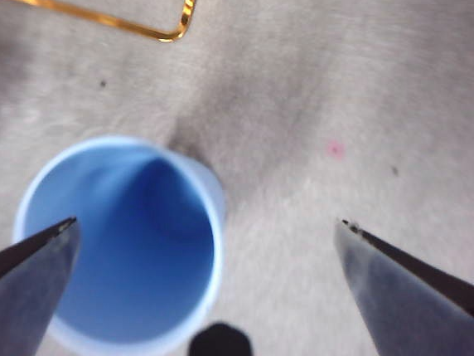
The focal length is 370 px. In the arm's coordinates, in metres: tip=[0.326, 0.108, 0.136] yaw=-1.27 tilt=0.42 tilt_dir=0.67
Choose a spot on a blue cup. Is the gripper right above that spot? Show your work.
Blue cup: at (147, 204)
Where the gripper would land: (244, 204)
Error right in the image ≈ -0.065 m
Error up in the image ≈ -0.002 m
Image right, in the arm's axes = (cos(yaw), sin(yaw)) = (cos(-1.27), sin(-1.27)) = (0.296, -0.955)
Image up, in the arm's axes = (-sin(yaw), cos(yaw)) = (0.955, 0.296)
Move = error right · image right + error up · image up = -0.065 · (0.296, -0.955) + (-0.002) · (0.955, 0.296) = (-0.021, 0.061) m
Target = tip + move = (0.326, 0.108) + (-0.021, 0.061) = (0.305, 0.169) m
Length of the move = √((-0.021)² + 0.061²) = 0.065 m
Lined up (within 0.02 m)? 0.065 ≥ 0.02, so no
